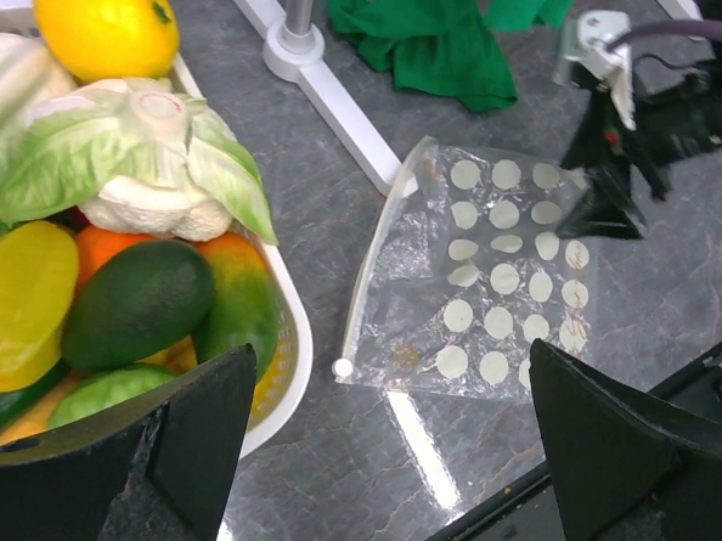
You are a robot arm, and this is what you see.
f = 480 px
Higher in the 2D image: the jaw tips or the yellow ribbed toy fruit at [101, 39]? In the 2D image, the yellow ribbed toy fruit at [101, 39] appears higher than the jaw tips.
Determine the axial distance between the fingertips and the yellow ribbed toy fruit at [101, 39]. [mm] About 224 millimetres, forward only.
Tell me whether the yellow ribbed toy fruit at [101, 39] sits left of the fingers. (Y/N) Y
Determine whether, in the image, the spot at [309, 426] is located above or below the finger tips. The spot at [309, 426] appears below the finger tips in the image.
